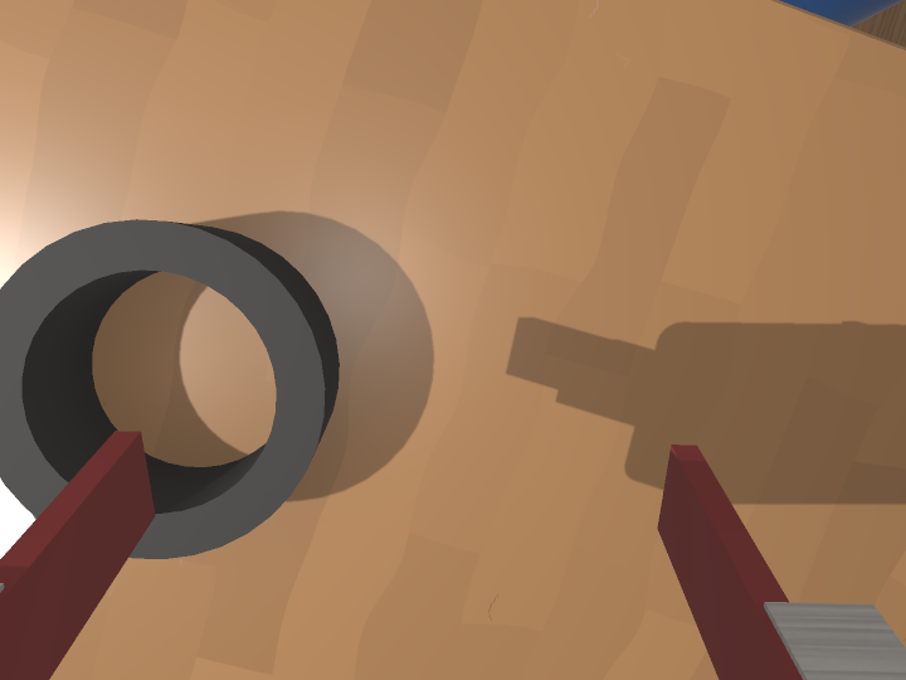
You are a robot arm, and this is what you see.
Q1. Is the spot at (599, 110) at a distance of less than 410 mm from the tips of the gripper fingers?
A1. yes

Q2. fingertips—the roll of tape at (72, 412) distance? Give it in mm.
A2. roughly 157 mm

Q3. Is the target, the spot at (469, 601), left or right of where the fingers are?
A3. Right, judging by the image.

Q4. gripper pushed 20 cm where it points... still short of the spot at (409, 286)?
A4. no

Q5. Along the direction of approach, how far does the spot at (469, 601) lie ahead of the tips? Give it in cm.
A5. Estimated 10.0 cm.

